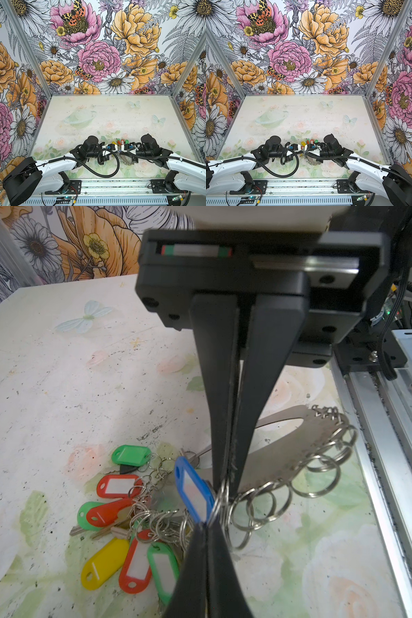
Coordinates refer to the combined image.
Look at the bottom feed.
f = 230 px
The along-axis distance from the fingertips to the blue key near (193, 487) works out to 19 mm.
